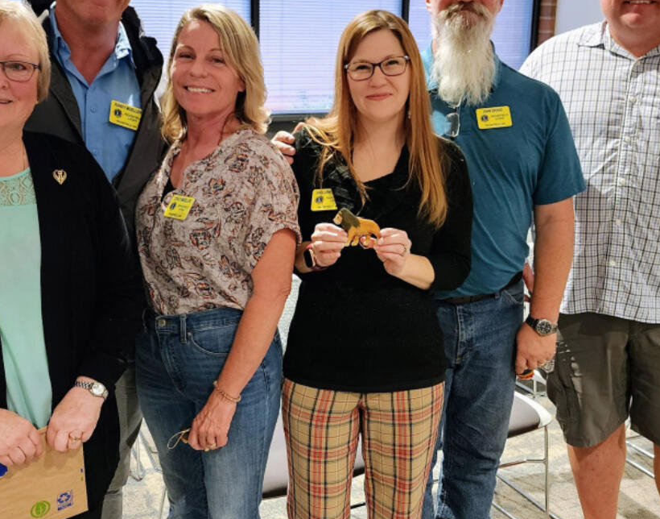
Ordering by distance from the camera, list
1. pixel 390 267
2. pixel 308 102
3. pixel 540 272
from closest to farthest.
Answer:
1. pixel 390 267
2. pixel 540 272
3. pixel 308 102

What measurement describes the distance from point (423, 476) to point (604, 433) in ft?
2.75

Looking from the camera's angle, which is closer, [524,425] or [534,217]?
[534,217]

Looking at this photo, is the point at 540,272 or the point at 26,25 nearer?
the point at 26,25

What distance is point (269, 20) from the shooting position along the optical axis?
668 centimetres

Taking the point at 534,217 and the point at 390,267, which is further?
the point at 534,217

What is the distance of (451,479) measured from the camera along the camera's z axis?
2221mm

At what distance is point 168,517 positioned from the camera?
75.7 inches

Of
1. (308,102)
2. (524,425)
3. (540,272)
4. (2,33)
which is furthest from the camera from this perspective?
(308,102)

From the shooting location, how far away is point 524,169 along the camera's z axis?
2.00 meters

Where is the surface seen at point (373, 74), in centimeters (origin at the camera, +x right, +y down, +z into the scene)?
(10, -42, 174)

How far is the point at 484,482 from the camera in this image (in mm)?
2182

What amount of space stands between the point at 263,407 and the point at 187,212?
48 centimetres

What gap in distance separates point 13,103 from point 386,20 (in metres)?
0.84

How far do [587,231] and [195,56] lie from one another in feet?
4.25

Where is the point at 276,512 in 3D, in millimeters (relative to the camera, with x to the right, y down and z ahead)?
(-206, 970, 2933)

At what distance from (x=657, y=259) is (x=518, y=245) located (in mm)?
488

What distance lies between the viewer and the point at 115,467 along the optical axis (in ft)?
5.71

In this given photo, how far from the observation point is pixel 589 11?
7102 millimetres

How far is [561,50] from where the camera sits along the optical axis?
94.4 inches

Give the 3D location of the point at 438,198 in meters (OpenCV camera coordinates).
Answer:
(0.25, -0.14, 1.78)

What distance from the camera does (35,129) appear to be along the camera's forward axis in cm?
181

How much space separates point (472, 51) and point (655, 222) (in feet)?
2.52
